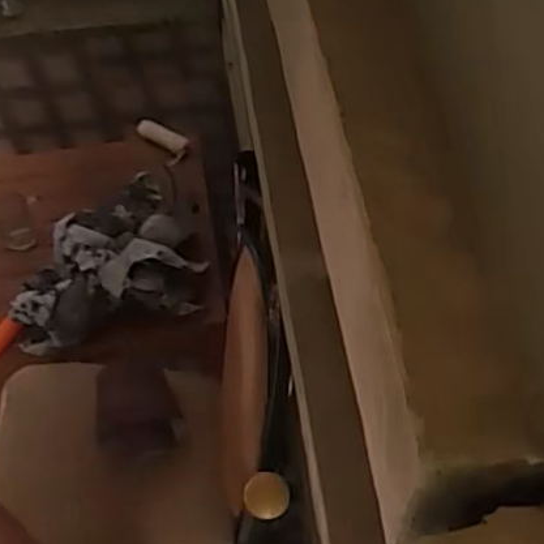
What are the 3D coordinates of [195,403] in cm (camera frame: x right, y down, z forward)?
(-11.7, 20.8, 117.3)

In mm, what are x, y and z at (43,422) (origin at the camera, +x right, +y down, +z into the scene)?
(-350, 236, 1190)

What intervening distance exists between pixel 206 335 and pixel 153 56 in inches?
27.90

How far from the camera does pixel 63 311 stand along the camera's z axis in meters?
1.238

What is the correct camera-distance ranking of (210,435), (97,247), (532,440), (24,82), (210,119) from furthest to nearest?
(210,119) > (24,82) > (97,247) > (210,435) > (532,440)

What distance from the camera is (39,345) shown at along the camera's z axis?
123.8 cm

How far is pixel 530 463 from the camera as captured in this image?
176 millimetres

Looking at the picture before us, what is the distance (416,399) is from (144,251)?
1.101 metres

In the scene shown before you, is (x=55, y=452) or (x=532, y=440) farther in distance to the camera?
(x=55, y=452)

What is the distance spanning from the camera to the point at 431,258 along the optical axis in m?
0.210

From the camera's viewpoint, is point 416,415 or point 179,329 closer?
point 416,415

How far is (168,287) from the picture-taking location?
1.288m

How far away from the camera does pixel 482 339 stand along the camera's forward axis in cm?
19.5

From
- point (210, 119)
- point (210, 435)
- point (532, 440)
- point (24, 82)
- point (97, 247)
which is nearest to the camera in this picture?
point (532, 440)

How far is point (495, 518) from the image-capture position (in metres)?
0.168

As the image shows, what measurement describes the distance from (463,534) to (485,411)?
0.032 m

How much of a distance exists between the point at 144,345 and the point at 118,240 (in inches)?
6.97

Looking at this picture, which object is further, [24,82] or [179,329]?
[24,82]

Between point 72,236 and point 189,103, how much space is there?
635mm

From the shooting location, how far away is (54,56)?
1632 mm

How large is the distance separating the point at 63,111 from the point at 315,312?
4.295 ft

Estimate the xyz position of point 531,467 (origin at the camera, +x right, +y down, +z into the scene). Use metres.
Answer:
(0.064, 0.048, 0.176)

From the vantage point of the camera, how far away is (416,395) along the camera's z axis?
7.38 inches
